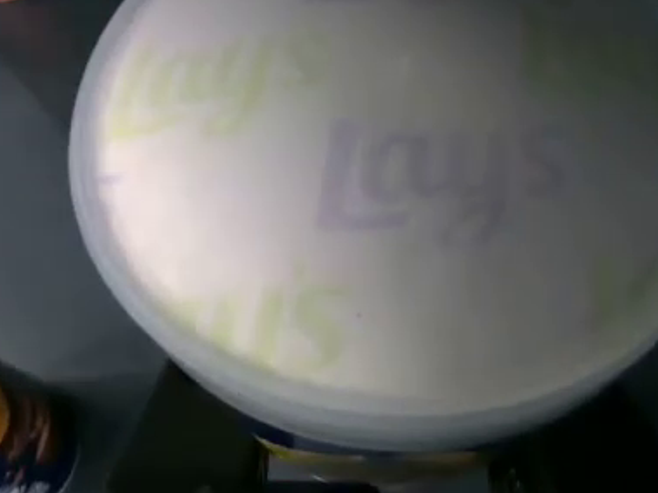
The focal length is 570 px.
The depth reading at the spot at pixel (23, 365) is 0.271m.
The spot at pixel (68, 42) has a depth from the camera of 0.387m.
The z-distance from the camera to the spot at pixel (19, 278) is 0.294m.
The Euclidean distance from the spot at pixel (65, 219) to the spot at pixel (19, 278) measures 0.040m.
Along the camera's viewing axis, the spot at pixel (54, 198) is 0.320m out.
